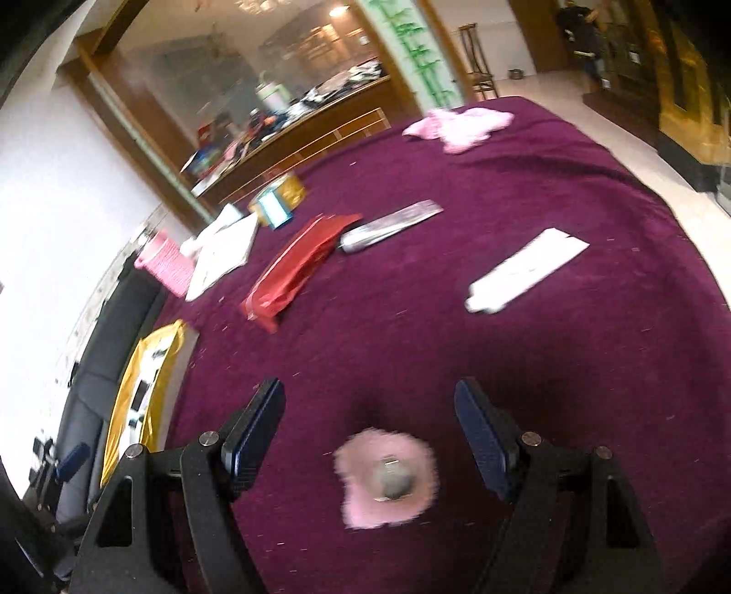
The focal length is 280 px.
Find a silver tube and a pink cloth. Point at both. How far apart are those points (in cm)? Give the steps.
Silver tube: pixel (389, 226), depth ≈ 27.8 cm
Pink cloth: pixel (457, 124), depth ≈ 33.4 cm
Offset across the image ≈ 21.9 cm
Depth offset = 33.4 - 27.8 = 5.6 cm
Distance = sqrt(offset across the image^2 + depth offset^2) = sqrt(21.9^2 + 5.6^2) = 22.6 cm
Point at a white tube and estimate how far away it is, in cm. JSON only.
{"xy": [526, 270], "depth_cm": 16.9}
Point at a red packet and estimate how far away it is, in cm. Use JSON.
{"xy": [296, 267], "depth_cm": 29.4}
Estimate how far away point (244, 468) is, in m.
0.068
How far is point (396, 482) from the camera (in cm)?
11.7
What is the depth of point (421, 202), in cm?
29.1
